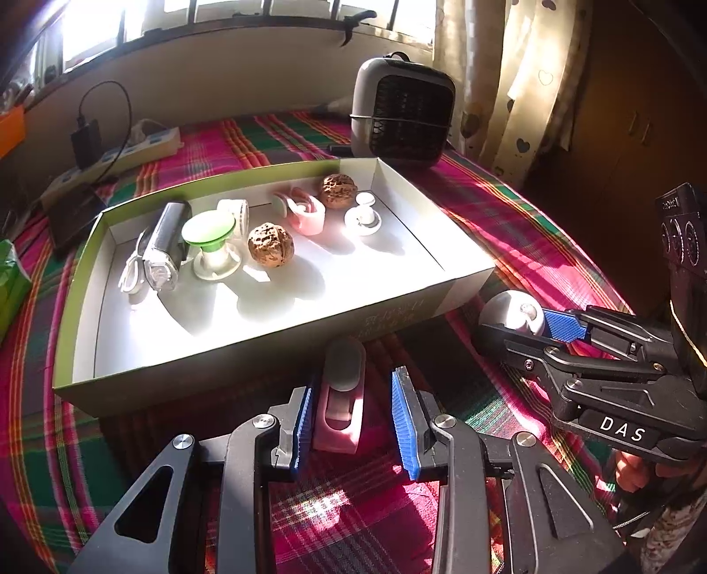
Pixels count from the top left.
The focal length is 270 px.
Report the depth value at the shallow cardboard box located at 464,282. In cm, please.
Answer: 14.0 cm
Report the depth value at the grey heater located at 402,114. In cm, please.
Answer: 23.9 cm
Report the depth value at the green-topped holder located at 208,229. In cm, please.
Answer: 13.7 cm
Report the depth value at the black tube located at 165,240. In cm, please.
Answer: 13.3 cm
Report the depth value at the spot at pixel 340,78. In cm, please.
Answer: 43.2 cm
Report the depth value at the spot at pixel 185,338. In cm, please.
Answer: 12.5 cm
